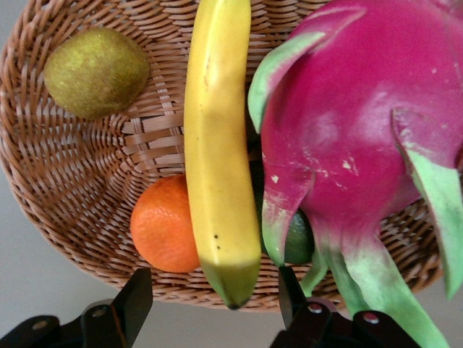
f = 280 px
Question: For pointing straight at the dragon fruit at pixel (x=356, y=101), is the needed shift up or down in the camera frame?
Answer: Up

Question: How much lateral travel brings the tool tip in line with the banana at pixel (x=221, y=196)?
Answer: Right by 4 mm

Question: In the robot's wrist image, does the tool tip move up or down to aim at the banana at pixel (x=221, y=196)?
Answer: Up

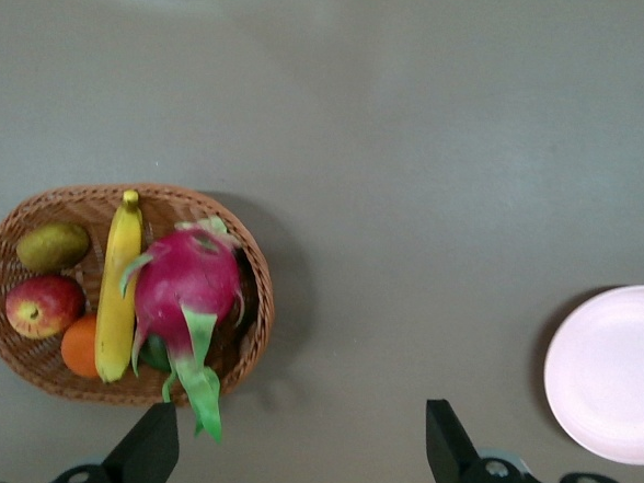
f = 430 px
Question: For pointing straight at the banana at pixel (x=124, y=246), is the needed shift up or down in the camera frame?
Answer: Up

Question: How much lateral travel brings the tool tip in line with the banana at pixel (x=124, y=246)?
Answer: Left by 207 mm

